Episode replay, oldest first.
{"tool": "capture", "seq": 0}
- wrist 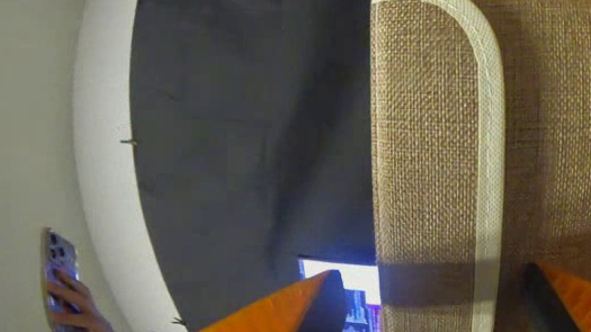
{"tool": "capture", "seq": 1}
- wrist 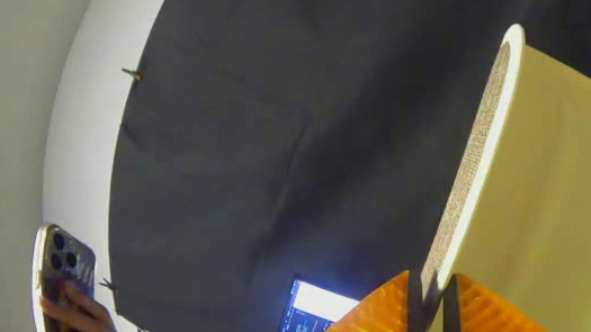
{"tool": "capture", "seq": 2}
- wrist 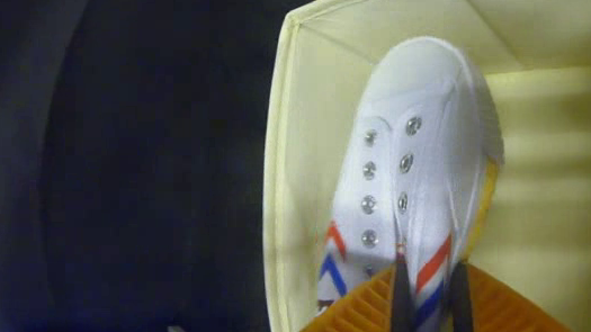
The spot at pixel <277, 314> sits 8.6 in from the camera.
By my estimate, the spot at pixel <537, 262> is 9.2 in from the camera.
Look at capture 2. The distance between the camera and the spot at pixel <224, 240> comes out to 30.9 in.
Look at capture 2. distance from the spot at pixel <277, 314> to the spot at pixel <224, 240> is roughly 23.2 in
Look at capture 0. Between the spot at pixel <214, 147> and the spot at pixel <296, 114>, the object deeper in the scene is the spot at pixel <214, 147>.
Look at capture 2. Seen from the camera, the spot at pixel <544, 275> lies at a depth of 9.0 in.
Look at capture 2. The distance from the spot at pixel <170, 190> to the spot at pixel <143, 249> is 6.0 in.
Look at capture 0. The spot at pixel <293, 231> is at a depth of 46.4 in.
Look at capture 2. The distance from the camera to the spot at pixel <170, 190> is 28.8 in.
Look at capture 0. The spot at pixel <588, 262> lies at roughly 4.7 in from the camera.
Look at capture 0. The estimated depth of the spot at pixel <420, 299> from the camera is 5.5 in.
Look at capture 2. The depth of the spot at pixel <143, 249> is 27.6 in.
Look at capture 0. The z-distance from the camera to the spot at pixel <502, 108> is 4.3 in.
